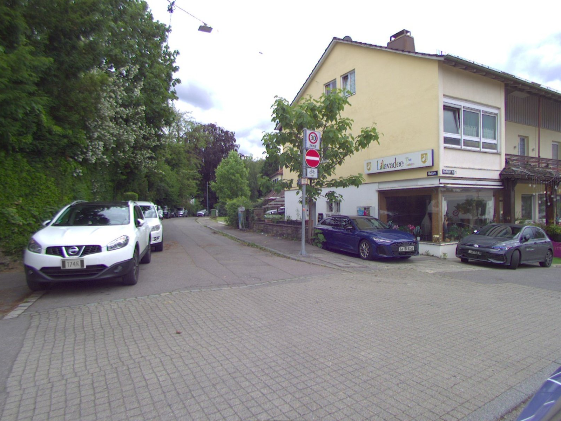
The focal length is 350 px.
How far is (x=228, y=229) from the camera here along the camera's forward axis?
70.8 feet

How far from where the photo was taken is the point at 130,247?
6383 mm

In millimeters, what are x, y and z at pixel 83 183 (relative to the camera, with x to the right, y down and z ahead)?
(-6245, -828, 10985)

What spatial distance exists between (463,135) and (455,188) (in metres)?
2.00

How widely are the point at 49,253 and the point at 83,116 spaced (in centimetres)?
573

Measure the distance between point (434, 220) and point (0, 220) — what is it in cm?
1341

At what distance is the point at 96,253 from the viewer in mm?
5897

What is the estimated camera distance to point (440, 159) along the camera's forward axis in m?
12.8

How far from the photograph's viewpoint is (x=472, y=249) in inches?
461

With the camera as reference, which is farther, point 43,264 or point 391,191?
point 391,191

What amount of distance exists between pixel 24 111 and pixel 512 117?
67.6 feet

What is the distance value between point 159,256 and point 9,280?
150 inches

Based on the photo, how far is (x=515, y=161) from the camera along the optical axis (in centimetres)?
1814

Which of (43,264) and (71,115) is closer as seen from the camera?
(43,264)

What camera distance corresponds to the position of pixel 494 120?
1512 cm

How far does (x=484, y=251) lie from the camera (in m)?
11.3

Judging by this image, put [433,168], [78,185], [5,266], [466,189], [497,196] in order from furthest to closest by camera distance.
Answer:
[497,196] → [466,189] → [433,168] → [78,185] → [5,266]

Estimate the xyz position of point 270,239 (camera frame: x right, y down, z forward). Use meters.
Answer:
(-0.45, 1.21, 15.05)

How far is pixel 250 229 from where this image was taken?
66.8 feet

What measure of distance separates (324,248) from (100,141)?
8928 mm

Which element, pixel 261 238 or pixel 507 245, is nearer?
pixel 507 245

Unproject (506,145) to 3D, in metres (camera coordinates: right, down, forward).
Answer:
(9.71, -2.68, 14.97)

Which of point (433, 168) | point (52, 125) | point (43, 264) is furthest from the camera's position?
point (433, 168)
